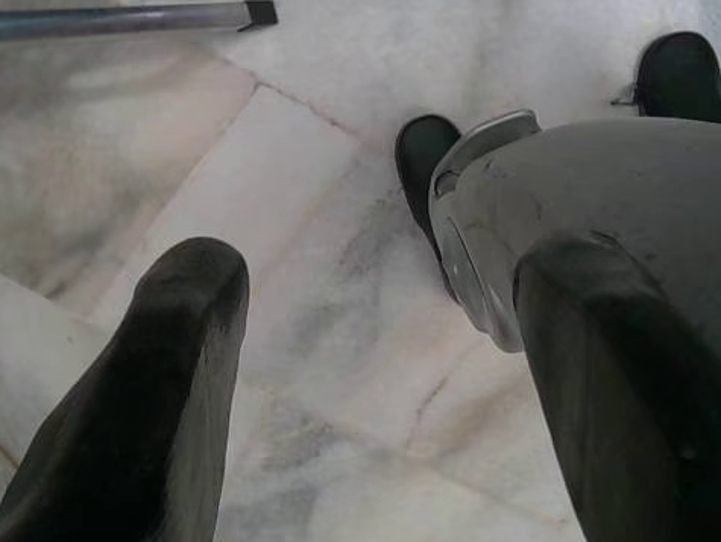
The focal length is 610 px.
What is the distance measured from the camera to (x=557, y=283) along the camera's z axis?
0.281 feet

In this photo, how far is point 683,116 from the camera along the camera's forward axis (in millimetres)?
538

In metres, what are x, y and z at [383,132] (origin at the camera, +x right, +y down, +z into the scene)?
(0.022, -0.130, 0.571)

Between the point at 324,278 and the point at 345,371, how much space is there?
100mm

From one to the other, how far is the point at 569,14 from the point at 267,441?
0.51 meters

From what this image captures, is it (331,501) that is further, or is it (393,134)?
(331,501)

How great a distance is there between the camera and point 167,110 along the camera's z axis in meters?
0.56

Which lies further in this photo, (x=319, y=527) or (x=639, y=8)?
(x=319, y=527)

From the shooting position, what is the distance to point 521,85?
1.837 feet

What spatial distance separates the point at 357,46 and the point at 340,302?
24.7 cm

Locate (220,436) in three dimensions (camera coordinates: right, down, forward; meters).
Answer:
(-0.020, 0.023, 0.087)

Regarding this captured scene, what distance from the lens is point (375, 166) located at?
579mm

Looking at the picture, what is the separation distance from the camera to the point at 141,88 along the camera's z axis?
55.8cm

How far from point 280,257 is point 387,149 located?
14.9 cm

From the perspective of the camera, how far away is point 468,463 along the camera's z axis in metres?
0.66

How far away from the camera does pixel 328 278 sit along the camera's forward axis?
0.61 metres
